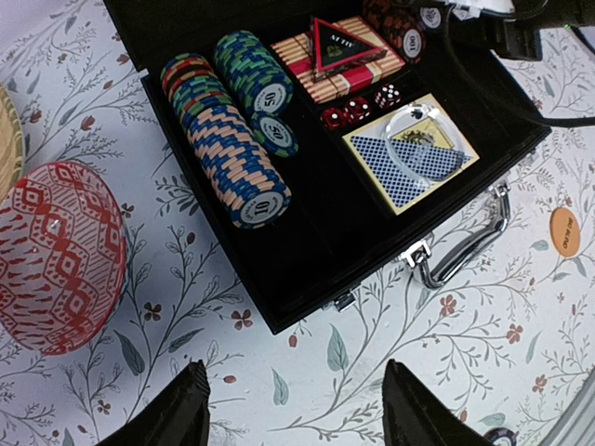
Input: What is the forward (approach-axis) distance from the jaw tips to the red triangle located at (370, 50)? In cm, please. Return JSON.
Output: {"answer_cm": 19.8}
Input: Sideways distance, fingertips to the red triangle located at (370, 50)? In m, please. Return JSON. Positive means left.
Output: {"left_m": -0.059}
